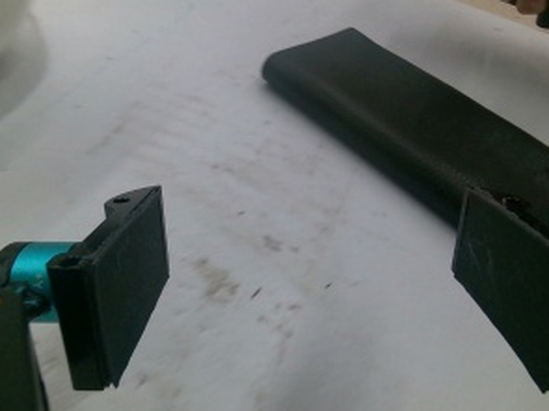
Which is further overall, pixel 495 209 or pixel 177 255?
pixel 177 255

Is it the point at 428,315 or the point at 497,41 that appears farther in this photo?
the point at 497,41

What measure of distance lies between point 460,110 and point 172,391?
8.63 inches

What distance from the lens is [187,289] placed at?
15.7cm

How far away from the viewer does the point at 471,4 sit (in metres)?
0.43

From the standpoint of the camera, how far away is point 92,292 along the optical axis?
0.07m

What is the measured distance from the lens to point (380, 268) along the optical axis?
180 mm

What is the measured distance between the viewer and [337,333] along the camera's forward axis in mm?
156

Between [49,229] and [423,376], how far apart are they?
0.16 m

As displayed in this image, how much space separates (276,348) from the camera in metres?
0.15

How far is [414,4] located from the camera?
1.278 feet

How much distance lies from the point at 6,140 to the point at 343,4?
0.963ft

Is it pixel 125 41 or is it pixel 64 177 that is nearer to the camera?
pixel 64 177

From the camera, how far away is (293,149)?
0.22 meters

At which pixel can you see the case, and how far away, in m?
[428,134], 0.221 m

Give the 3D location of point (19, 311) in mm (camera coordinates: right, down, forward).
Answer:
(-40, 17, 63)

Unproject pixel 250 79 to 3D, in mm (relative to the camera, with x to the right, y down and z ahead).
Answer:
(-15, -81, 259)

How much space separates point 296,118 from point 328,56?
5.1cm
